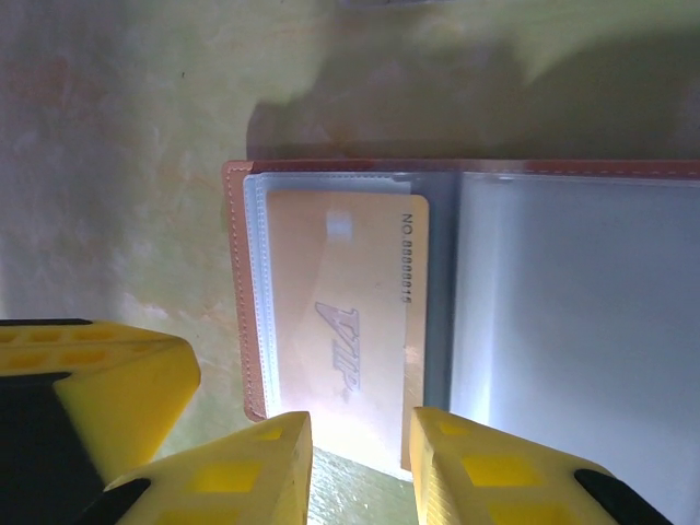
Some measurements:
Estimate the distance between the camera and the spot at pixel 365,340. About 12.7 centimeters.
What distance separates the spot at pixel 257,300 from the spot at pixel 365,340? Around 4.6 centimeters, point to point.
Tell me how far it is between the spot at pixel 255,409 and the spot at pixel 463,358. I'd say 9.9 centimeters.
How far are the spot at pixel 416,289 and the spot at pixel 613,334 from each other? I get 4.7 centimeters.
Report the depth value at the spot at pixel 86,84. Depth: 18.9 centimeters.
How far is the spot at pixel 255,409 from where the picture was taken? It's roughly 17.5 centimeters from the lens.
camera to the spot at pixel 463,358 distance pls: Its depth is about 11.4 centimeters.
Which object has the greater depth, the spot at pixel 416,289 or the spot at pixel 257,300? It's the spot at pixel 257,300.
